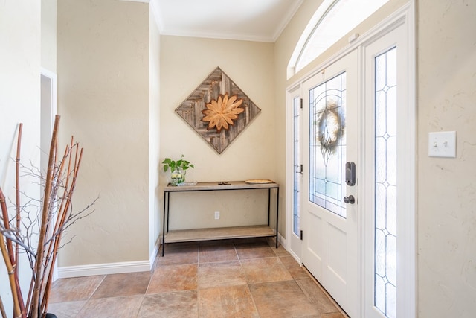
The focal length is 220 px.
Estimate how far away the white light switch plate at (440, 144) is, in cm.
100.7
